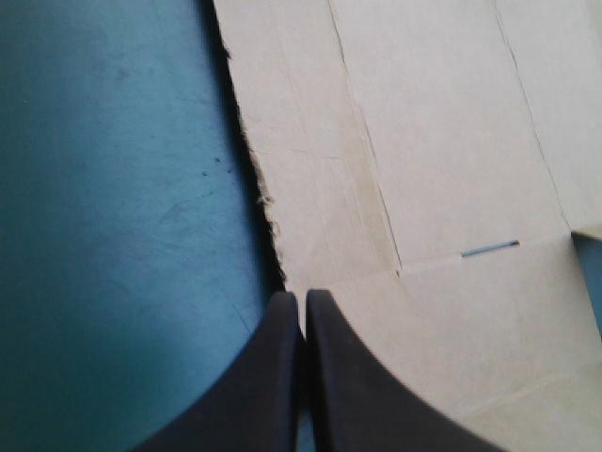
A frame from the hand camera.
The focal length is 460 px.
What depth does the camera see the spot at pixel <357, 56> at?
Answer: Somewhere near 36.1 cm.
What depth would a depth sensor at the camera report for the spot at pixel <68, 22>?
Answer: Roughly 28.8 cm.
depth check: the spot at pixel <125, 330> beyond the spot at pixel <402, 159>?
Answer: nope
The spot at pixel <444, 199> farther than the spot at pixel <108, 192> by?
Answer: Roughly 8.6 cm.
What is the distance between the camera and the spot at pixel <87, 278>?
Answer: 25.7 cm from the camera.
